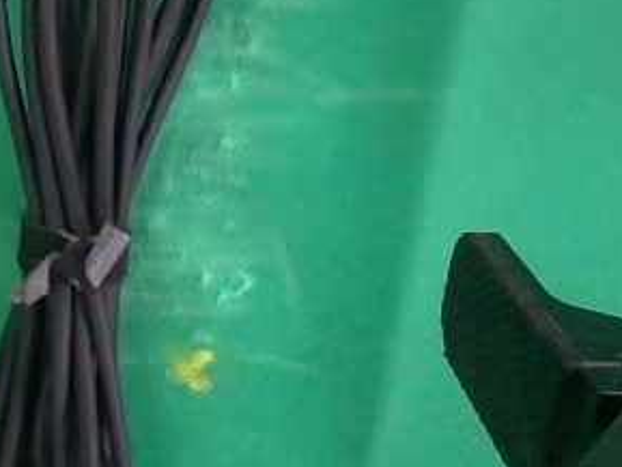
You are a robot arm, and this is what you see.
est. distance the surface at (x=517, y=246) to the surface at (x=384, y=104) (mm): 47
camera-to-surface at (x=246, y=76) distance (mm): 219
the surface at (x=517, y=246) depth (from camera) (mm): 237
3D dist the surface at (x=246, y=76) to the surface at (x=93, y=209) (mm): 50
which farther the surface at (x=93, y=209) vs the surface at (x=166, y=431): surface at (x=166, y=431)
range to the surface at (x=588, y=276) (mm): 242
